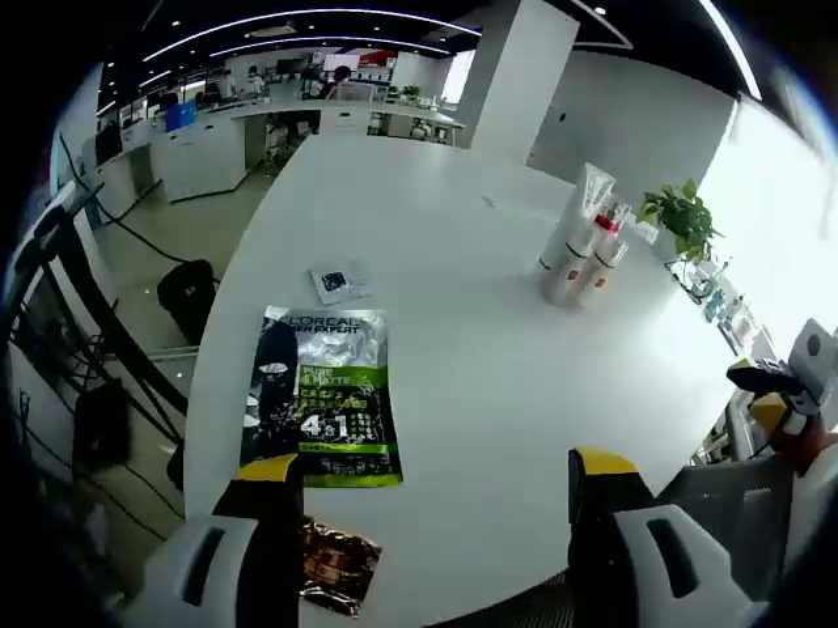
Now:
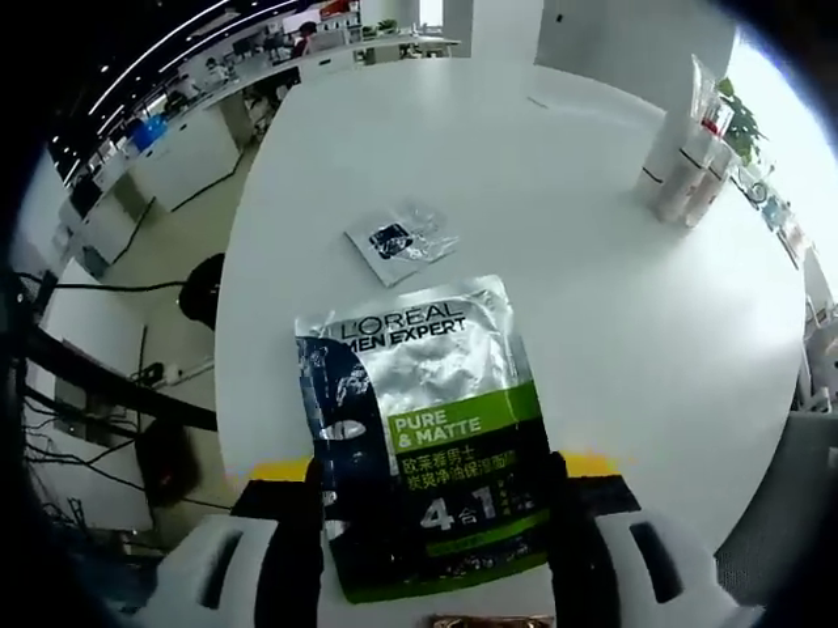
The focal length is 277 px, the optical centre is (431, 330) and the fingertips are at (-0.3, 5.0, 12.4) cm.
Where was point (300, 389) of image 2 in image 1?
[257, 343]
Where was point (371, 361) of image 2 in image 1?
[301, 337]
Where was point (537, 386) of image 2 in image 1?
[389, 372]
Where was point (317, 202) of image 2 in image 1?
[299, 244]
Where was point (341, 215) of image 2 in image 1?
[310, 255]
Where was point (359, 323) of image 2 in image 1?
[300, 318]
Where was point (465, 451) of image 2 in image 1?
[337, 393]
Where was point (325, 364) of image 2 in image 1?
[276, 333]
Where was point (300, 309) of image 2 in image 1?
[271, 303]
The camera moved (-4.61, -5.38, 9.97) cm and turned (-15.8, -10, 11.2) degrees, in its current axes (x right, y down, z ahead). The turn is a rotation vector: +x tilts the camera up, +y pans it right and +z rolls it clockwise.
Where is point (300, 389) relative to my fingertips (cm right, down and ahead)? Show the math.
Same point in image 1: (257, 343)
Lens distortion: noticeable, but triangulation still works here
Without the rotation = (257, 343) rotated by (15.8, 10, -11.2) degrees = (315, 295)
Shift in y = 295 - 389 = -94 px
Pixels from centre = 295 - 330 = -35 px
Depth = (focal length * move down - pixels from centre * move ahead) / shift = (277 * (-5.38) - (-35) * 9.97) / (-94) = (-1490.26 - (-348.95)) / (-94) = -1141.31 / (-94) = 12.1 cm
Right of the camera ≈ -6.3 cm
Down from the camera ≈ 2.9 cm
From the fingertips = (right, down, depth) - fingertips = (-6.3, 2.9, 12.1) - (-0.3, 5.0, 12.4) = (-6.0, -2.1, -0.3) cm
Is that point where the fingertips would close? no
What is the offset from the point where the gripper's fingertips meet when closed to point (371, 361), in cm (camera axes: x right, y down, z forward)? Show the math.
Same point in image 1: (301, 337)
Lens distortion: small
Without the rotation = (301, 337) rotated by (15.8, 10, -11.2) degrees = (350, 281)
Shift in y = 281 - 361 = -80 px
Pixels from centre = 281 - 330 = -49 px
Depth = (focal length * move down - pixels from centre * move ahead) / shift = (277 * (-5.38) - (-49) * 9.97) / (-80) = (-1490.26 - (-488.53)) / (-80) = -1001.73 / (-80) = 12.5 cm
Right of the camera = (x - centre x) * depth / focal length = (371 - 431) * 12.5 / 277 = -2.7 cm
Down from the camera = (y - centre y) * depth / focal length = (361 - 330) * 12.5 / 277 = 1.4 cm
From the fingertips = (right, down, depth) - fingertips = (-2.7, 1.4, 12.5) - (-0.3, 5.0, 12.4) = (-2.4, -3.6, 0.1) cm
Is that point where the fingertips would close? no
